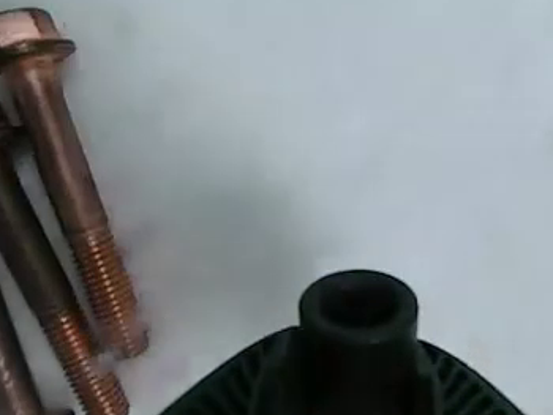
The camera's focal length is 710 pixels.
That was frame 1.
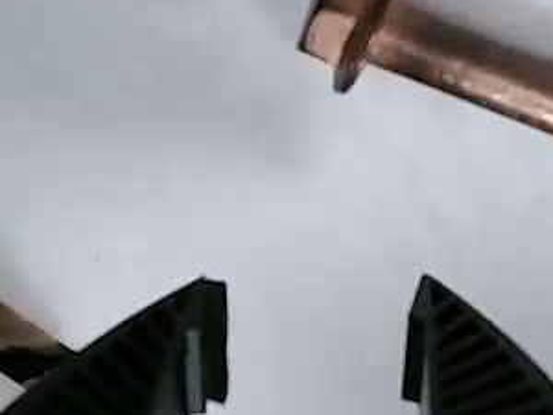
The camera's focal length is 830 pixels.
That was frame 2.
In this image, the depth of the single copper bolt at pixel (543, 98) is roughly 0.13 m.
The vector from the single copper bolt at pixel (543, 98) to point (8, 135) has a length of 0.11 m.
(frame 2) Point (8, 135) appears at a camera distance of 0.18 m.
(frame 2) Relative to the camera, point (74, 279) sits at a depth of 0.21 m.
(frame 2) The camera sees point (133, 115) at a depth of 0.17 m.
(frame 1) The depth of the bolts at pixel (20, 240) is 0.16 m.
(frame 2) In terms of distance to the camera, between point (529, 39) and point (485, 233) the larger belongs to point (485, 233).
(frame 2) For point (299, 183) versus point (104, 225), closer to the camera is point (299, 183).
